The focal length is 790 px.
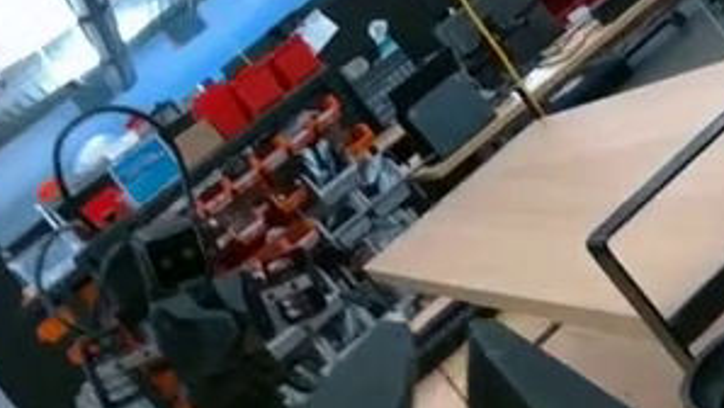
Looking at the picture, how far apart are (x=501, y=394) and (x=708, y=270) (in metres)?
0.186

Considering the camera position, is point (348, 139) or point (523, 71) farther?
point (523, 71)

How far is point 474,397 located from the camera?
0.100 meters

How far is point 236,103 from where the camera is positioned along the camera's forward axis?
2.394 meters

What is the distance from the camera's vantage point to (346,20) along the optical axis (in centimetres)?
469.6

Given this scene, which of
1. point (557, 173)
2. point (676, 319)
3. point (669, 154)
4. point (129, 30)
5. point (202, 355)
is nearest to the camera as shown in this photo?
point (676, 319)

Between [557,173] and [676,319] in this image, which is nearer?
[676,319]

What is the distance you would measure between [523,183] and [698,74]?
0.121 m

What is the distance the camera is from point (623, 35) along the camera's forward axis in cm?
247.8

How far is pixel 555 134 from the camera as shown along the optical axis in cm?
56.4

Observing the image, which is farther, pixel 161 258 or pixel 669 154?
pixel 161 258

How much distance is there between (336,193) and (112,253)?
177.5 cm

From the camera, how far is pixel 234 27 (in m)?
4.579

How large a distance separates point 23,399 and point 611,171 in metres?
4.214

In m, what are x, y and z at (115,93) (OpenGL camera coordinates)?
(-1.391, 0.620, -4.427)

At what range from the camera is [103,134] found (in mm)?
4178

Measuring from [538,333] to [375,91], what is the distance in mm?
4143

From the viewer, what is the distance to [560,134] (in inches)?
21.97

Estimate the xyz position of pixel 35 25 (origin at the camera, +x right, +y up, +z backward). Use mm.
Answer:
(-1685, 917, -4042)

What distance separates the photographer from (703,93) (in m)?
0.413

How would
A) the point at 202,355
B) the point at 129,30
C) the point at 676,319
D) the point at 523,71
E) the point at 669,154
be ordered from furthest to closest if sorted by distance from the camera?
the point at 129,30
the point at 523,71
the point at 202,355
the point at 669,154
the point at 676,319

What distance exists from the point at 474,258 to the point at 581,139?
124 mm

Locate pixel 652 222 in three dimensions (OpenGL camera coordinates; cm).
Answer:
(11.5, -0.7, -31.2)
